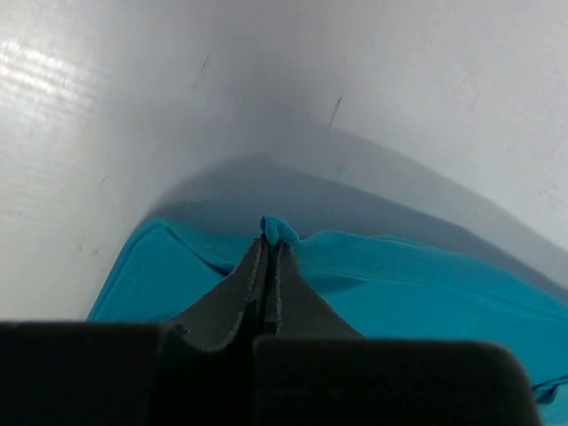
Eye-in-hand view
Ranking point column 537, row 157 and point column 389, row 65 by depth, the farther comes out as point column 537, row 157.
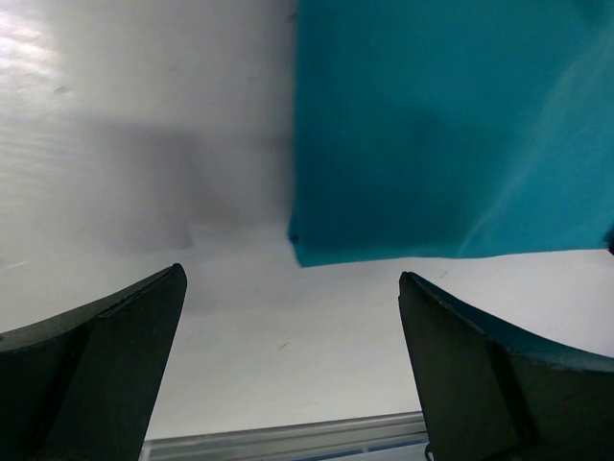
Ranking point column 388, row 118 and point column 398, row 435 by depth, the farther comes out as point column 398, row 435.
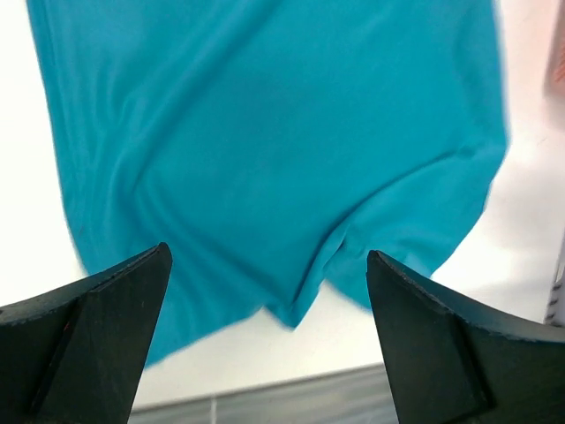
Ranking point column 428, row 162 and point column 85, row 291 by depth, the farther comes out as point column 428, row 162.
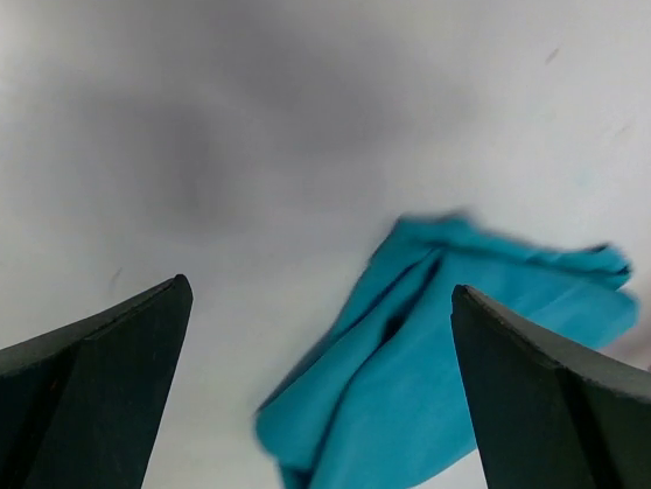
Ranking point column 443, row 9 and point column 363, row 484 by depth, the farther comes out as point column 363, row 484.
